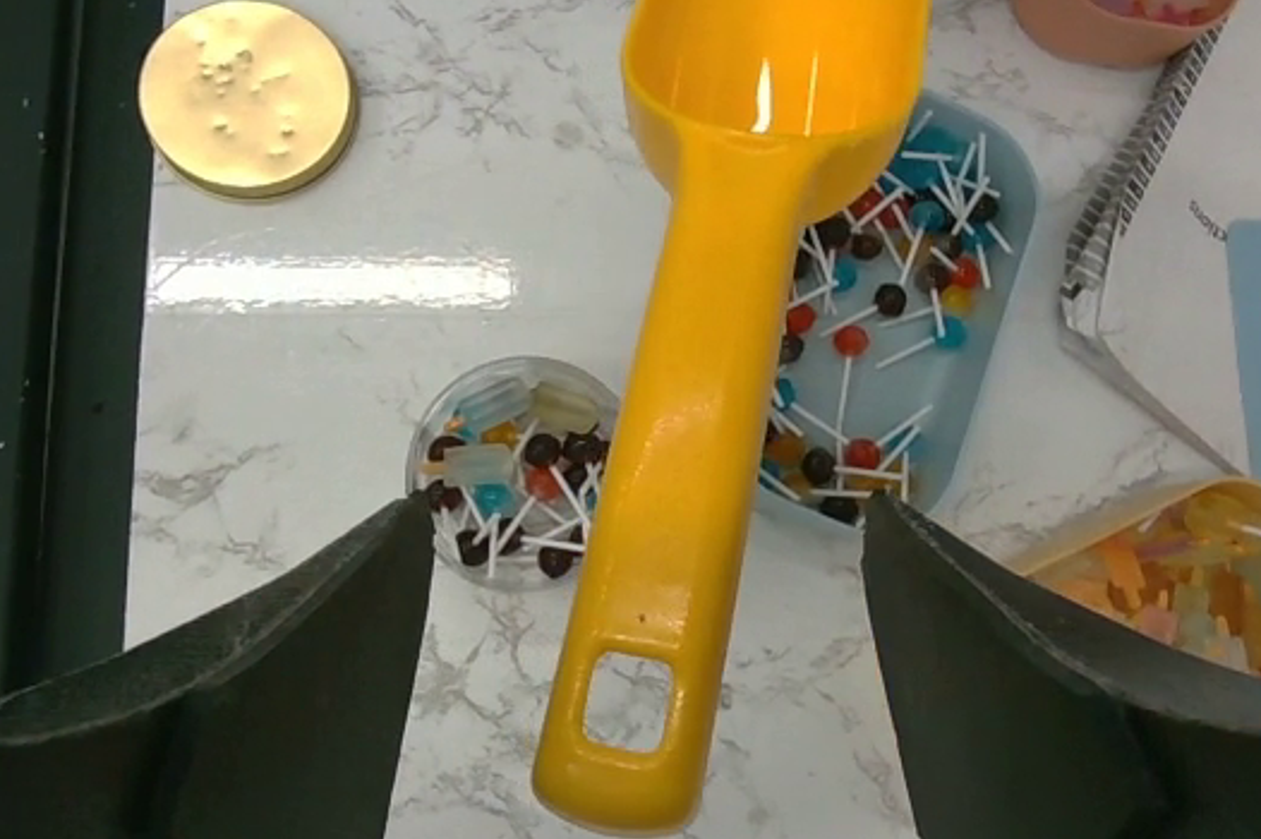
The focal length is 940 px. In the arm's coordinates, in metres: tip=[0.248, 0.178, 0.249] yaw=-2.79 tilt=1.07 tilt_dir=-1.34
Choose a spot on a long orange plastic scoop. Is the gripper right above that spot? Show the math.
Long orange plastic scoop: pixel (773, 53)
Going straight down, the gripper lands at: (648, 536)
Gap right in the picture ≈ 0.039 m
Gap up in the picture ≈ 0.115 m
Picture right, in the arm's axes = (cos(yaw), sin(yaw)) = (cos(-2.79), sin(-2.79)) = (-0.939, -0.344)
Picture up, in the arm's axes = (-sin(yaw), cos(yaw)) = (0.344, -0.939)
Move = gap right · picture right + gap up · picture up = 0.039 · (-0.939, -0.344) + 0.115 · (0.344, -0.939) = (0.003, -0.121) m
Target = tip + move = (0.248, 0.178) + (0.003, -0.121) = (0.251, 0.057) m
Distance to move = √(0.003² + (-0.121)²) = 0.121 m
Lined up (within 0.02 m)? 0.121 ≥ 0.02, so no
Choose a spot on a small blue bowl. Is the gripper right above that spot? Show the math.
Small blue bowl: pixel (943, 377)
Going straight down, the gripper lands at: (648, 536)
Gap right in the picture ≈ 0.178 m
Gap up in the picture ≈ 0.083 m
Picture right, in the arm's axes = (cos(yaw), sin(yaw)) = (cos(-2.79), sin(-2.79)) = (-0.939, -0.344)
Picture up, in the arm's axes = (-sin(yaw), cos(yaw)) = (0.344, -0.939)
Move = gap right · picture right + gap up · picture up = 0.178 · (-0.939, -0.344) + 0.083 · (0.344, -0.939) = (-0.139, -0.139) m
Target = tip + move = (0.248, 0.178) + (-0.139, -0.139) = (0.109, 0.039) m
Distance to move = √((-0.139)² + (-0.139)²) = 0.197 m
Lined up (within 0.02 m)? 0.197 ≥ 0.02, so no
